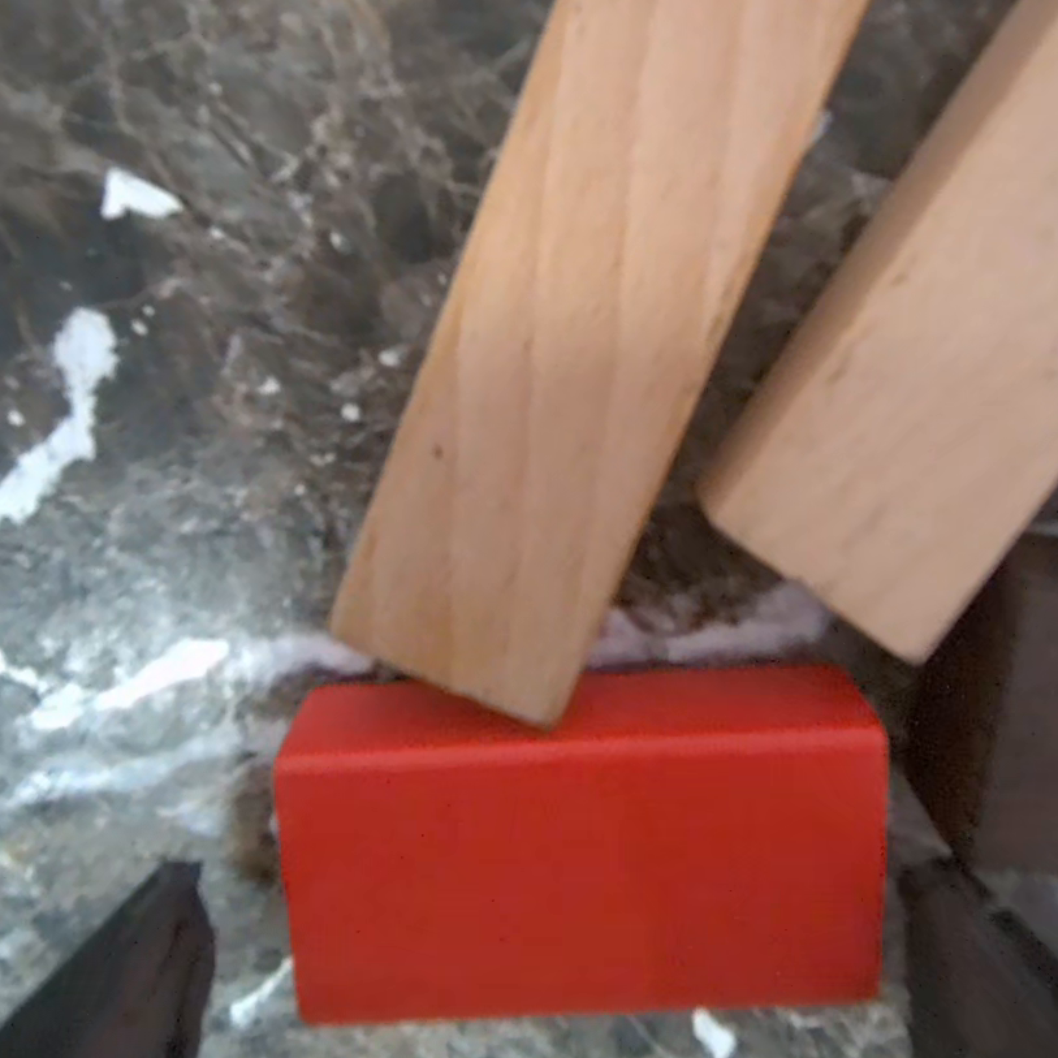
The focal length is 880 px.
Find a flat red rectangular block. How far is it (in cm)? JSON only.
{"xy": [584, 851], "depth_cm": 8.6}
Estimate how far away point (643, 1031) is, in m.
0.108
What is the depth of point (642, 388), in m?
0.079
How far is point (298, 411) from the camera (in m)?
0.095
